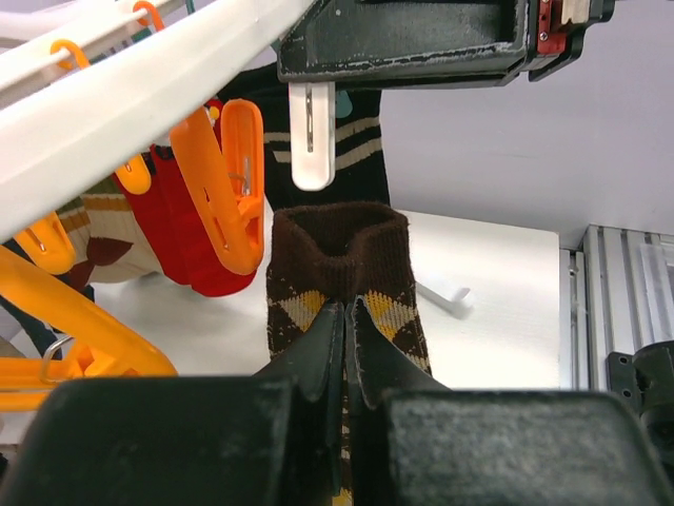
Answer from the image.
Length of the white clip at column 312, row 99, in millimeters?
41 mm.
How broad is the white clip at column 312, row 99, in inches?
0.7 in.
